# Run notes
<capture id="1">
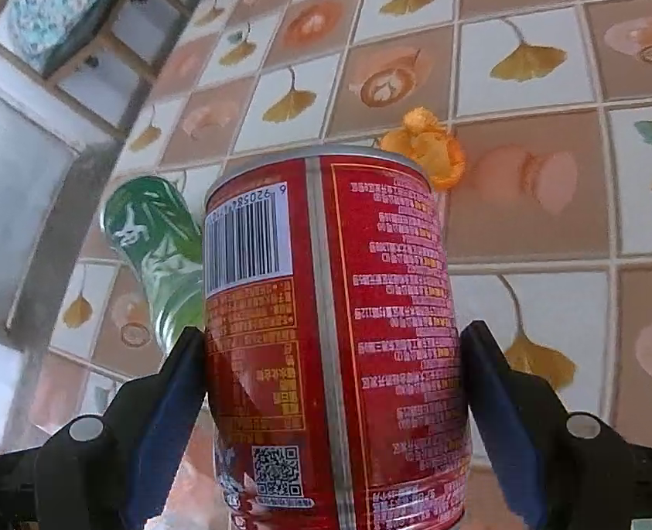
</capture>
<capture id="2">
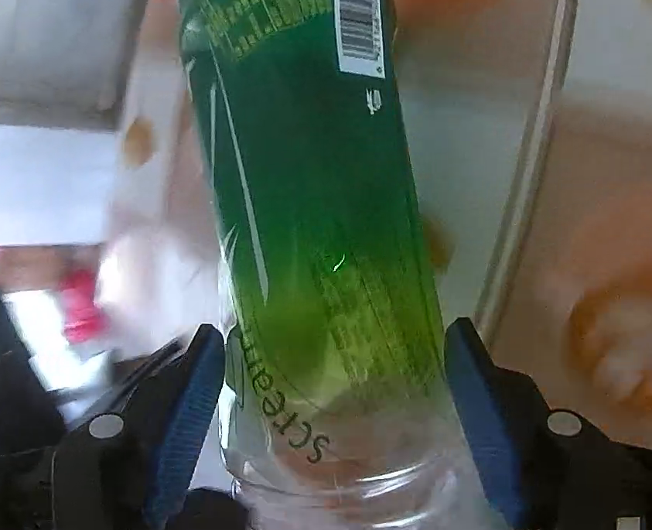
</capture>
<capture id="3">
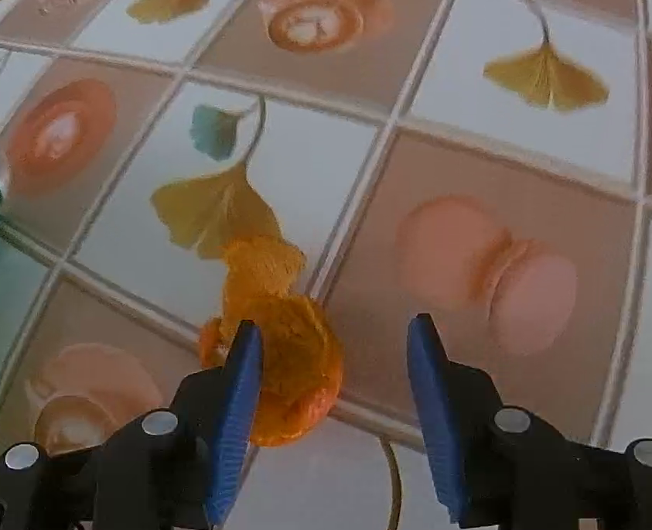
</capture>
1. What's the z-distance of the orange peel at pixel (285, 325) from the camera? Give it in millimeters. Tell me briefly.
It's roughly 120 millimeters from the lens.
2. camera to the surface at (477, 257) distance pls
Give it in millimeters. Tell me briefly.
It's about 145 millimeters away.
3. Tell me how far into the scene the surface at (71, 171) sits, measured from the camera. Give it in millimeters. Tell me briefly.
The surface at (71, 171) sits about 183 millimeters away.
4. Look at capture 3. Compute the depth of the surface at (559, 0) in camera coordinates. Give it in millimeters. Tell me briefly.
I'd say 183 millimeters.
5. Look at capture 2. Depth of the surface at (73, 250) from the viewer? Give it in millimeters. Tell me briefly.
Looks like 1646 millimeters.
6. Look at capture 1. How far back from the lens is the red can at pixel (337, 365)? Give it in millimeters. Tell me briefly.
90 millimeters, roughly.
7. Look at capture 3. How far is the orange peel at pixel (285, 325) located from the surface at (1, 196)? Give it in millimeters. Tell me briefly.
Somewhere around 135 millimeters.
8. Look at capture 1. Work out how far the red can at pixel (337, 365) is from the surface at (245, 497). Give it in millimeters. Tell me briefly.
It comes to 37 millimeters.
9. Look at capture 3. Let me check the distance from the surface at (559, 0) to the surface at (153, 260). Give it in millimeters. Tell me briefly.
214 millimeters or so.
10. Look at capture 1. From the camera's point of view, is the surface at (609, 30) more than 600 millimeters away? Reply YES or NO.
NO
